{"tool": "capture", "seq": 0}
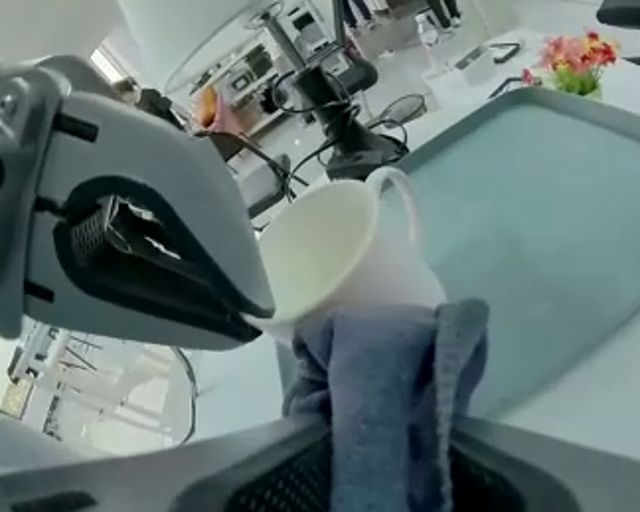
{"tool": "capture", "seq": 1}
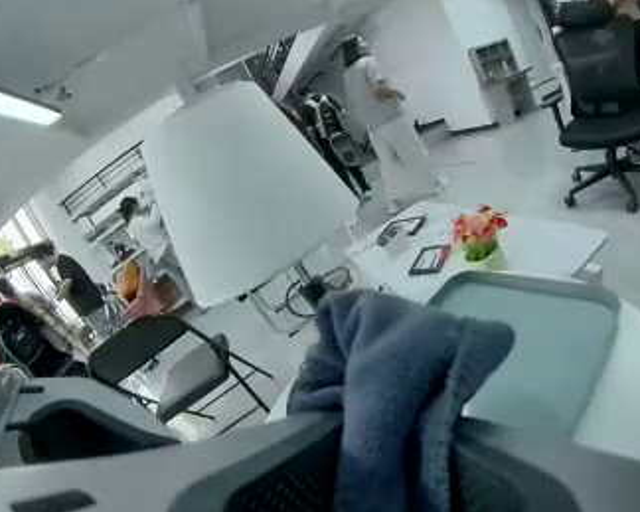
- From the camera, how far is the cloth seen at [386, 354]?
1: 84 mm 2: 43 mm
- 1
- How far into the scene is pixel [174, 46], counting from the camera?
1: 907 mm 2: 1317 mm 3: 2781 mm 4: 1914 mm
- 3
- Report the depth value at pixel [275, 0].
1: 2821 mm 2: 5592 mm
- 1
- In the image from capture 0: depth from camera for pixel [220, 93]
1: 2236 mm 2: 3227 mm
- 2
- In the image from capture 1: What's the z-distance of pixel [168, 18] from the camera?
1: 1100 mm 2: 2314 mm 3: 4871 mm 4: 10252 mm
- 2
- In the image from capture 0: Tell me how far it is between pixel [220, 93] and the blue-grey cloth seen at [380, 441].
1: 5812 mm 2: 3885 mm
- 2
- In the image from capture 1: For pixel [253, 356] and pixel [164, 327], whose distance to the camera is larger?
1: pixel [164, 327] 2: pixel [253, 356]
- 2
